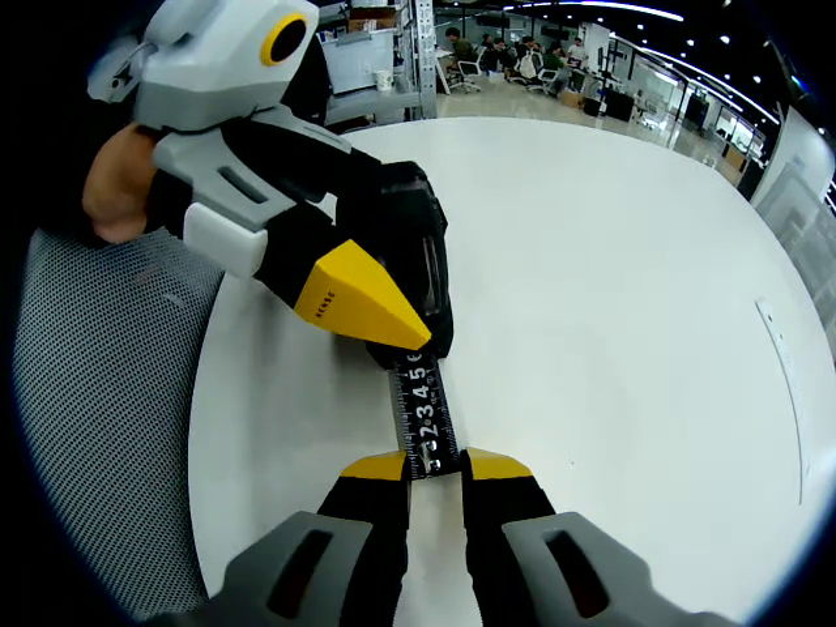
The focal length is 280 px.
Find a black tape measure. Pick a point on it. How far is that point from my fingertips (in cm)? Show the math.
Where the fingertips would meet: pixel (436, 448), depth ≈ 12.5 cm
Black tape measure: pixel (419, 401), depth ≈ 11.7 cm
Ahead = object depth − fingertip depth = 11.7 − 12.5 = -0.8 cm
Right of the fingertips ≈ -0.8 cm
Down from the fingertips ≈ -2.7 cm
Total distance = √(ahead² + right² + down²) = √((-0.8)² + (-0.8)² + (-2.7)²) = 2.9 cm
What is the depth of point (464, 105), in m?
2.357
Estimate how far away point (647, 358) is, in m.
0.139
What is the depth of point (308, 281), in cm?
8.9
